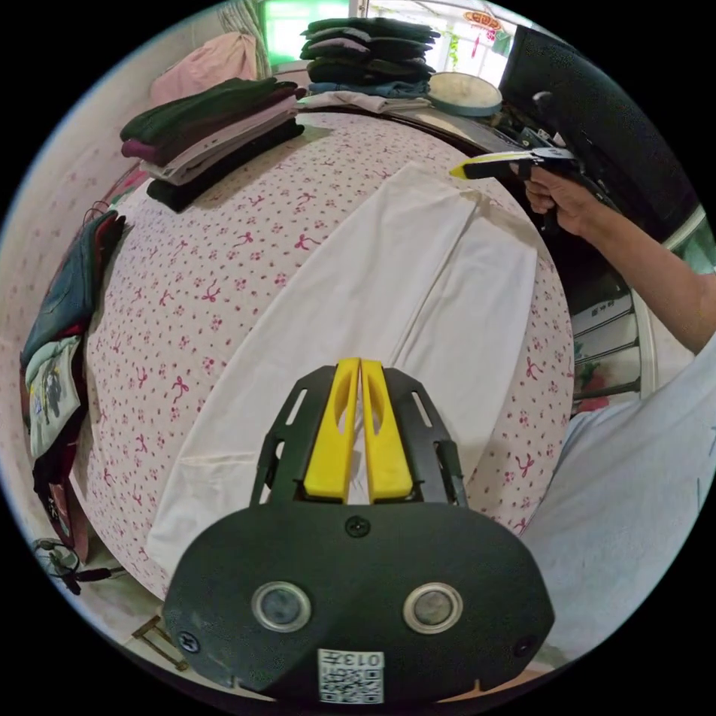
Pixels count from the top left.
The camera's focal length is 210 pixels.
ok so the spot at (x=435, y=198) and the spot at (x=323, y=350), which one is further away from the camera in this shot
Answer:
It would be the spot at (x=435, y=198).
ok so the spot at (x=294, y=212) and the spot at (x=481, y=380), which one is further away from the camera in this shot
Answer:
It would be the spot at (x=294, y=212).
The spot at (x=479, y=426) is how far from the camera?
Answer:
About 176 mm from the camera.
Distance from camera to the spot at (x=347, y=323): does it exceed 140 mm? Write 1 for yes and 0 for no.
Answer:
1
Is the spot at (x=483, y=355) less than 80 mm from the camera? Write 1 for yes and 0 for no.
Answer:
0
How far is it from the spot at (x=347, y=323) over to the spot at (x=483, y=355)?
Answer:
Roughly 141 mm.
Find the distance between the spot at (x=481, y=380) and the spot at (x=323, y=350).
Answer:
I get 157 mm.
